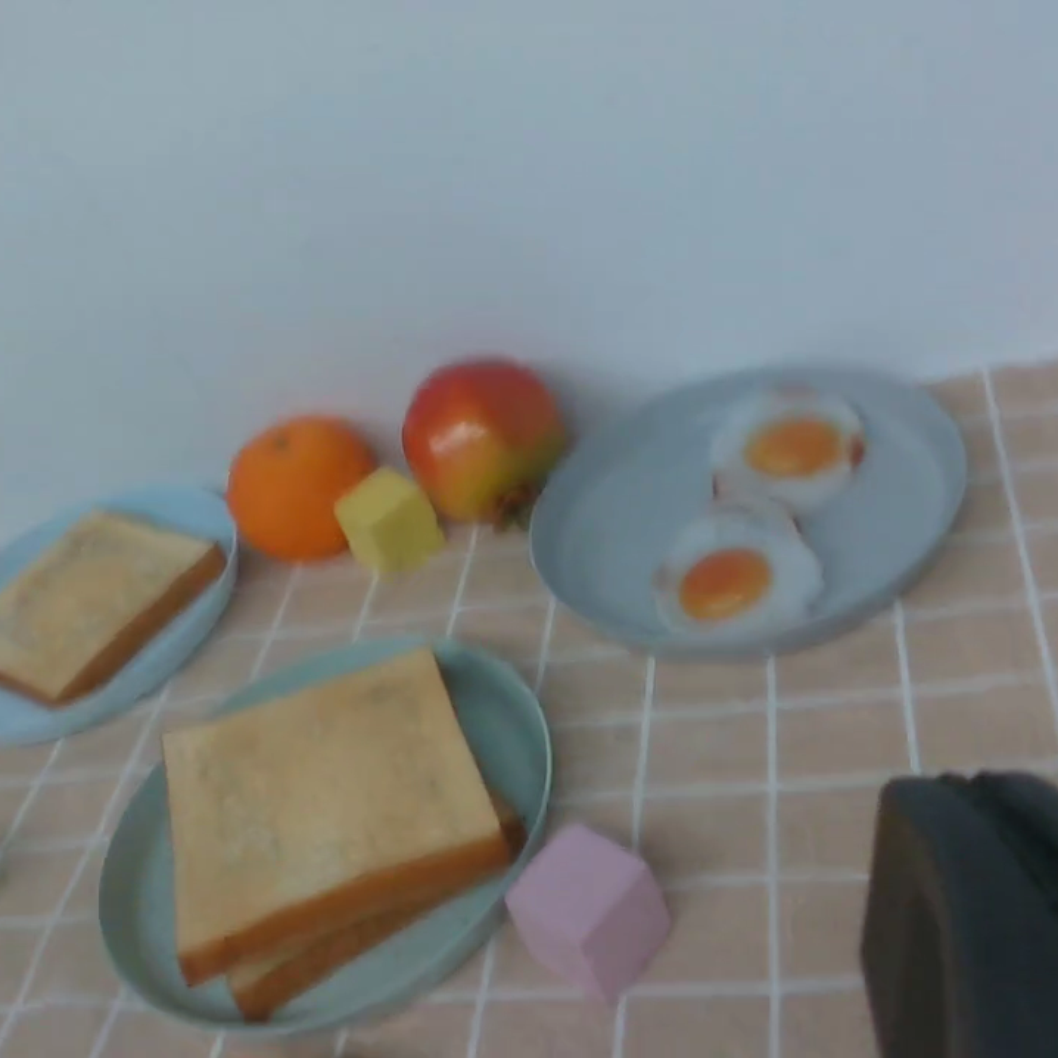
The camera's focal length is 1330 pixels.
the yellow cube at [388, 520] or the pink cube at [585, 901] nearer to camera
the pink cube
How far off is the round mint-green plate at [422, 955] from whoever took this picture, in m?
0.474 m
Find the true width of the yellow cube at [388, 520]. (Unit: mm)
45 mm
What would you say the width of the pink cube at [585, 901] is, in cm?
4.9 cm
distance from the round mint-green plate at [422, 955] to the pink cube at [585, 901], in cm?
7.8 cm
